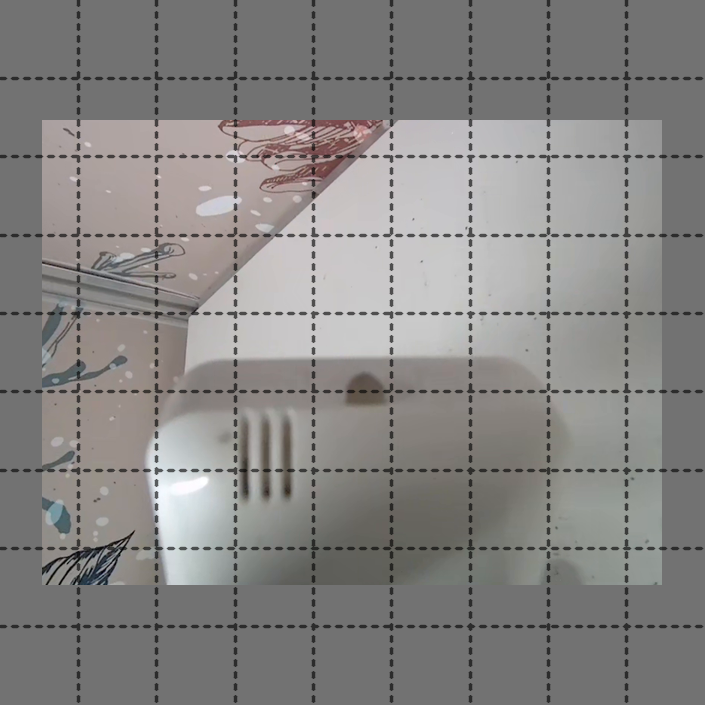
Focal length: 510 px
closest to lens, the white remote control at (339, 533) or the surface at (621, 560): The white remote control at (339, 533).
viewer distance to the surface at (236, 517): 6.1 cm.
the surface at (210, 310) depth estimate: 69.3 cm.
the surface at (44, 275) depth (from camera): 70.3 cm.
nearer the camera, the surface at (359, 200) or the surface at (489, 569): The surface at (489, 569).
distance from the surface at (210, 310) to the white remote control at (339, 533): 66.2 cm.
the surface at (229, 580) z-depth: 6.5 cm.
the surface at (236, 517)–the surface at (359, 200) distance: 38.2 cm.
